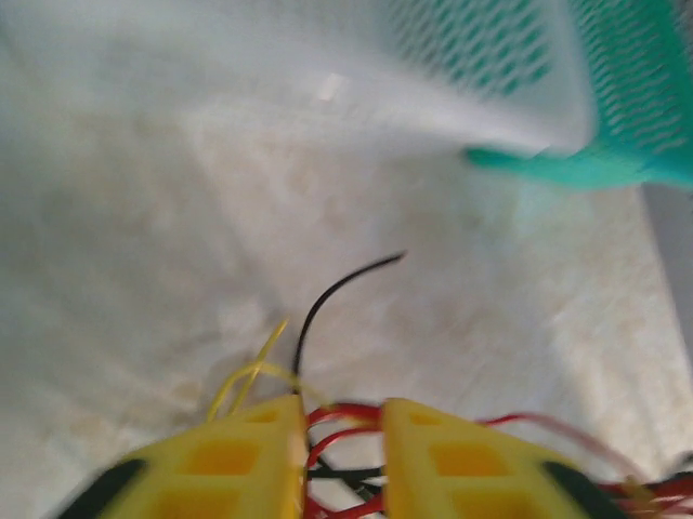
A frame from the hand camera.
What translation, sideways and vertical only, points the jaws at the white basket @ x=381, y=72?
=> Roughly 1.1 centimetres to the right and 6.8 centimetres up.
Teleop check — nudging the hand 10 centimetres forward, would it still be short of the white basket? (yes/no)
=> No
